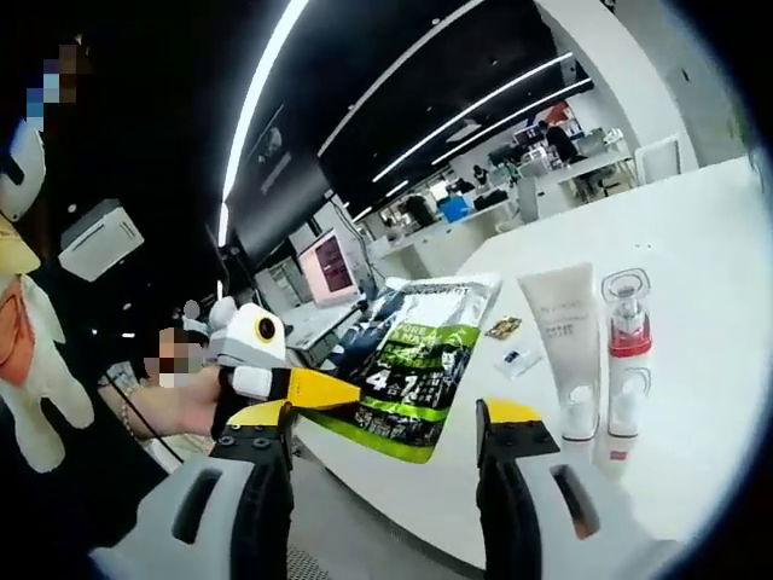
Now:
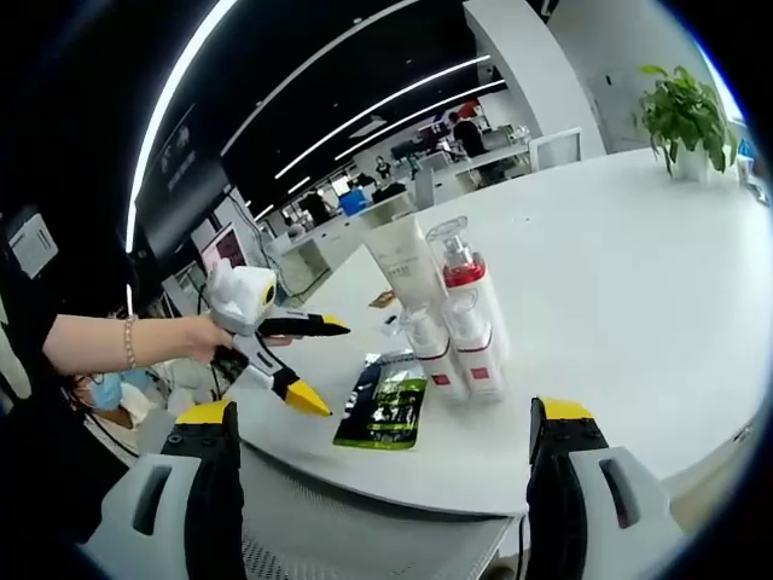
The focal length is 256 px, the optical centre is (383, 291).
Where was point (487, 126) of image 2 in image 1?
[579, 130]
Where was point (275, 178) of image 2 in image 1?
[373, 181]
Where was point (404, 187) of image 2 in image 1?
[505, 195]
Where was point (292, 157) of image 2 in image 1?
[389, 161]
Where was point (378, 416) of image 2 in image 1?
hidden
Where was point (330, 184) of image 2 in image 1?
[428, 188]
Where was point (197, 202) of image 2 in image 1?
[294, 205]
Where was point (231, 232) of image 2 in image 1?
[332, 238]
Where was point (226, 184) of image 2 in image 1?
[327, 189]
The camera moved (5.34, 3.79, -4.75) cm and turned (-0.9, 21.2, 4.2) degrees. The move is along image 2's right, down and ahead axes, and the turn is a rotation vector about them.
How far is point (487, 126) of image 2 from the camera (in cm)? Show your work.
Match in image 1: (579, 130)
Lens distortion: too large to triangulate
Depth by eye ≈ 451.9 cm
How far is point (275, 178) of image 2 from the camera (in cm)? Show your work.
Match in image 1: (373, 181)
Lens distortion: too large to triangulate
Depth by eye ≈ 495.9 cm
